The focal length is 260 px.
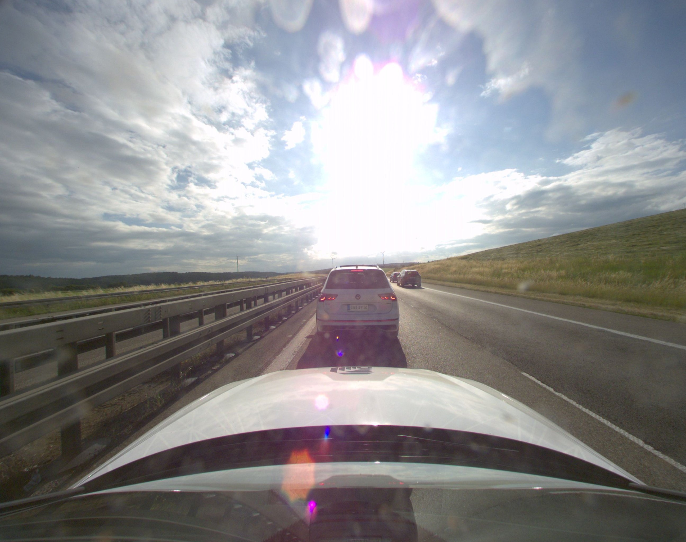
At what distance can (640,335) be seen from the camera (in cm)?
581

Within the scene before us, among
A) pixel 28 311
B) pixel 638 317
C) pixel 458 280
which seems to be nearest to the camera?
pixel 638 317

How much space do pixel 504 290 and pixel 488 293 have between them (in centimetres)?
340

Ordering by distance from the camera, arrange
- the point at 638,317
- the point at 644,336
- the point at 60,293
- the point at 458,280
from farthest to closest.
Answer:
the point at 458,280 → the point at 60,293 → the point at 638,317 → the point at 644,336

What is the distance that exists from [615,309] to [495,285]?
13.7 meters

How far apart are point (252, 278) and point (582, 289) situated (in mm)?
42139

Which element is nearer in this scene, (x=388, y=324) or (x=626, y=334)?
(x=388, y=324)

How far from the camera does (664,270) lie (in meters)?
16.2

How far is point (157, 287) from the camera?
22.2m

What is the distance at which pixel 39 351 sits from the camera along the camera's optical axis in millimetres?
6245

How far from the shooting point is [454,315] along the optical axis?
8.50m

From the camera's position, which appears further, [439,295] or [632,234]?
[632,234]

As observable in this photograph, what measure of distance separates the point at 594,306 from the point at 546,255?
128ft

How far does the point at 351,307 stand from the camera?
5.17 m

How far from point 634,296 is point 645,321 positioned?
6062 mm

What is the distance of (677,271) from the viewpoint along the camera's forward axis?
15.8 meters

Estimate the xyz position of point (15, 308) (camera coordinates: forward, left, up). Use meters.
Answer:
(12.53, 16.24, -1.88)

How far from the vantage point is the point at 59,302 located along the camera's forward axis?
14.2 meters

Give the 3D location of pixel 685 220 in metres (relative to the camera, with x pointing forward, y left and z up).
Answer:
(39.33, -51.79, 7.36)

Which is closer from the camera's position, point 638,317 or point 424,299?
point 638,317

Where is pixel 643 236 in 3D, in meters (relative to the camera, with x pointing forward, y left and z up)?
(35.37, -40.78, 4.44)

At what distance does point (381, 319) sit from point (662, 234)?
49690mm

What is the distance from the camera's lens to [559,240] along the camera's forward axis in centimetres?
5925
